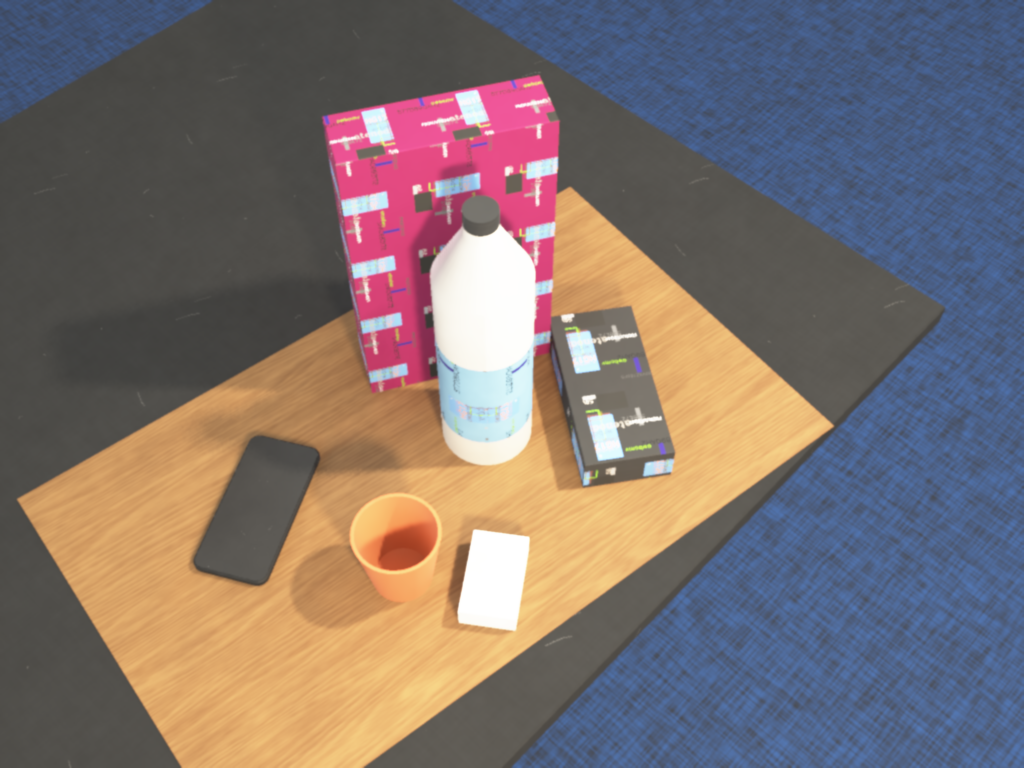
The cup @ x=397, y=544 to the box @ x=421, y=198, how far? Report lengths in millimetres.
roughly 320 mm
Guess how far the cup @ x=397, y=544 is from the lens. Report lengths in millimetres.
roughly 1133 mm
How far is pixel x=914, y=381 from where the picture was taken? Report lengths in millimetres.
roughly 2145 mm
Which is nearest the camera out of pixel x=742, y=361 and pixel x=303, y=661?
pixel x=303, y=661
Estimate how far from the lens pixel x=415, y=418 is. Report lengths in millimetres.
roughly 1227 mm
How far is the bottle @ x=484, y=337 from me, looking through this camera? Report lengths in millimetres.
roughly 1030 mm
